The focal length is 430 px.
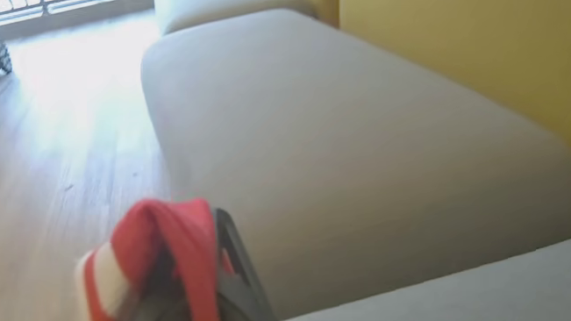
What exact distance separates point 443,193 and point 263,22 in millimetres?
910

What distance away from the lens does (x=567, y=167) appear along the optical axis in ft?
2.365

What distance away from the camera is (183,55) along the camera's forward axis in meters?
1.184

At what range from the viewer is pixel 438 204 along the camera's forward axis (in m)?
0.632

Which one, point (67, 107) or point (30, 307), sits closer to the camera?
point (30, 307)

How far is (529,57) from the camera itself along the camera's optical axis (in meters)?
0.825

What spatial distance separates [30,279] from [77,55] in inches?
79.96

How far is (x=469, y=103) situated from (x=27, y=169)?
4.627ft

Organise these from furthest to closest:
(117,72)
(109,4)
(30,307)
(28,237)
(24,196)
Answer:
(109,4) > (117,72) > (24,196) > (28,237) > (30,307)

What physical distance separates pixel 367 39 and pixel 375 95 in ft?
2.057

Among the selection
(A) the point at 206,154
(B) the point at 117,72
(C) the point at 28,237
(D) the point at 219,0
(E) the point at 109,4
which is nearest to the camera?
(A) the point at 206,154

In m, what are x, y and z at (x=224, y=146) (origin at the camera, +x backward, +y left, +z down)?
(-0.756, 0.107, -0.026)

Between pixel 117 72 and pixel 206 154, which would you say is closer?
pixel 206 154

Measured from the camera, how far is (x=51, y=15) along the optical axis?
3252mm

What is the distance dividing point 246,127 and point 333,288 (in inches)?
13.59

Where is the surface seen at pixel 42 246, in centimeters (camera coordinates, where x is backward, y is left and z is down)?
(-107.7, 66.8, 23.7)

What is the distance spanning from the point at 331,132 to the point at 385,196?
171 mm

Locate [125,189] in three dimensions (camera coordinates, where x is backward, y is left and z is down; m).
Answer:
(-1.281, 0.497, 0.091)

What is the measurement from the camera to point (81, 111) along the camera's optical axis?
1846mm

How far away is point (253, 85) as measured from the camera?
0.951 meters

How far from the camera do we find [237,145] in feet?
2.458

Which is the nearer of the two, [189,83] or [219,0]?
[189,83]

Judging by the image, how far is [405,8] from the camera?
1.181 m
